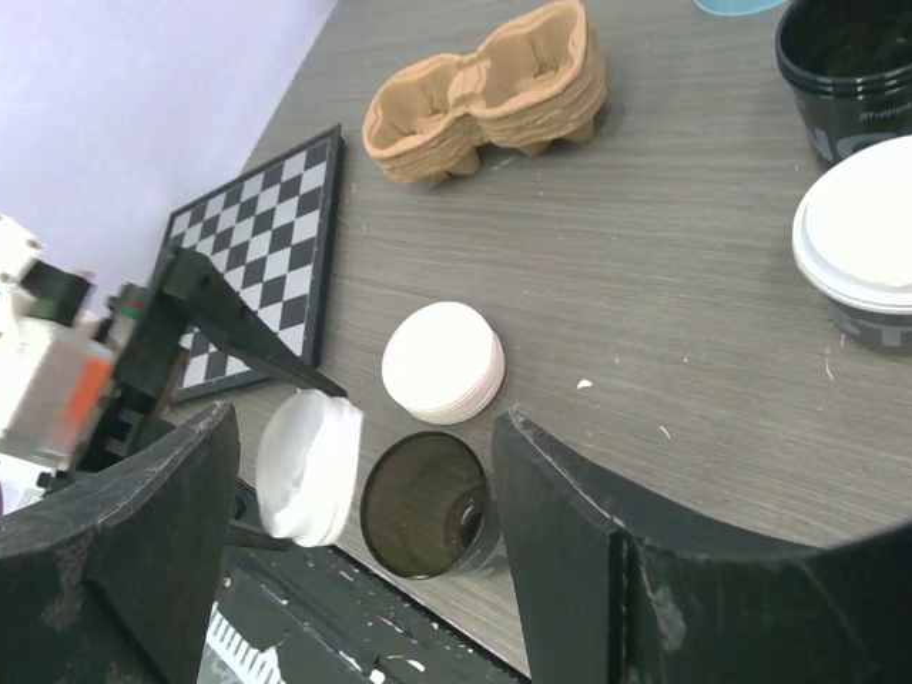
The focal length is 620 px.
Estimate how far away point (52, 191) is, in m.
0.770
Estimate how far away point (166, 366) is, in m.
0.282
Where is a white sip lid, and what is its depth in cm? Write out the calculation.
Pixel: (314, 428)
Opposite edges: (295, 542), (317, 391)
Span in the image = √((317 − 295)² + (542 − 391)²) = 153 px
Physical span ≈ 7.2 cm
Depth = focal length × physical span / span in the image = 620 × 7.2 / 153 = 29.2 cm
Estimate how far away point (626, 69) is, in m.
0.534
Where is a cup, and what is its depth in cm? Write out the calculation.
Pixel: (431, 519)
Opposite edges: (423, 432), (435, 575)
Span in the image = √((435 − 423)² + (575 − 432)²) = 144 px
Physical span ≈ 9.0 cm
Depth = focal length × physical span / span in the image = 620 × 9.0 / 144 = 38.8 cm
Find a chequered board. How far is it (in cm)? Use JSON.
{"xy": [255, 224], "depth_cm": 74.0}
